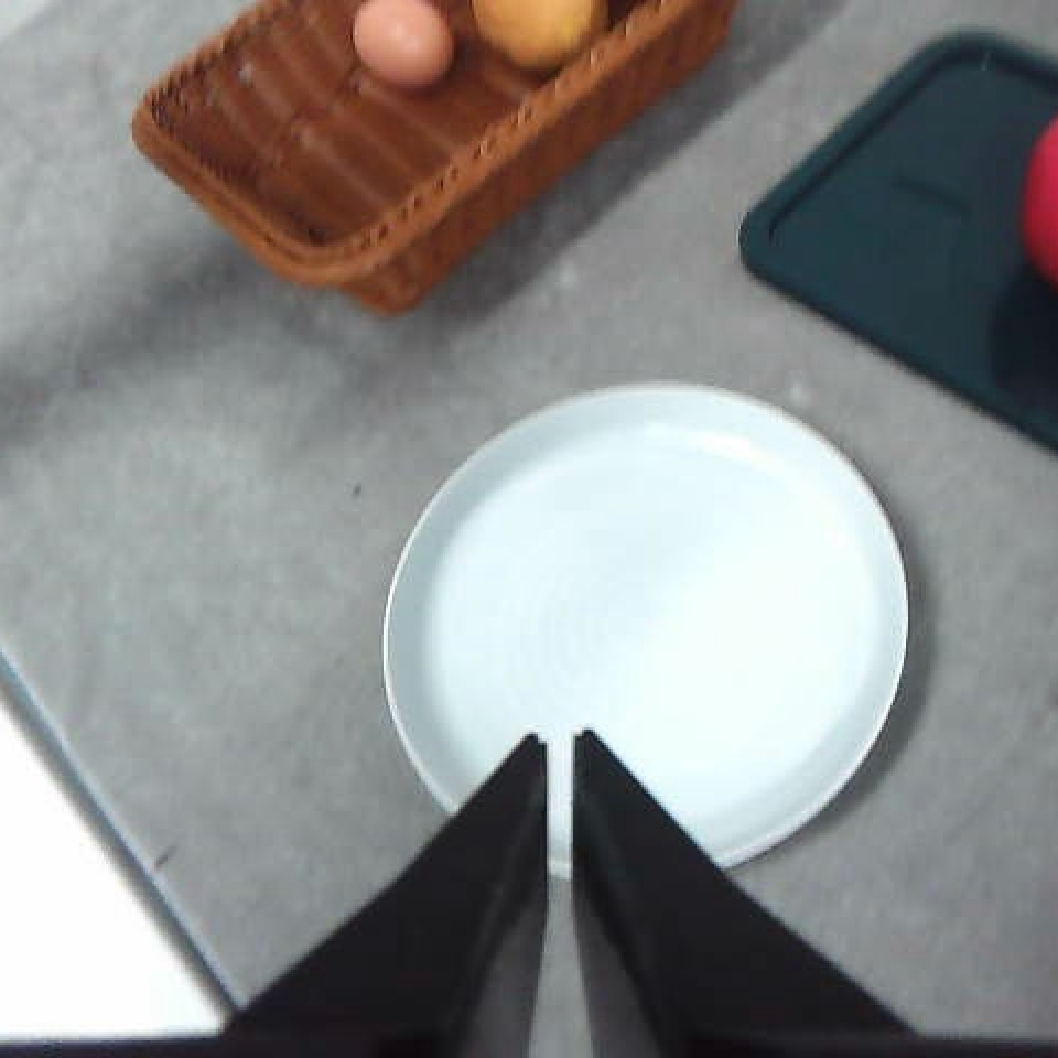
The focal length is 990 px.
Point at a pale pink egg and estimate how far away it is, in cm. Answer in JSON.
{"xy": [402, 38], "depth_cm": 49.3}
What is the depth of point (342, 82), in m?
0.535
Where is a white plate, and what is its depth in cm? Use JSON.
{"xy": [657, 567], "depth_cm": 37.4}
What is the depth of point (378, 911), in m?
0.082
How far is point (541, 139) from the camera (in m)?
0.444
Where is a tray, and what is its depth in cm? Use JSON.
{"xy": [887, 232], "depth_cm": 42.2}
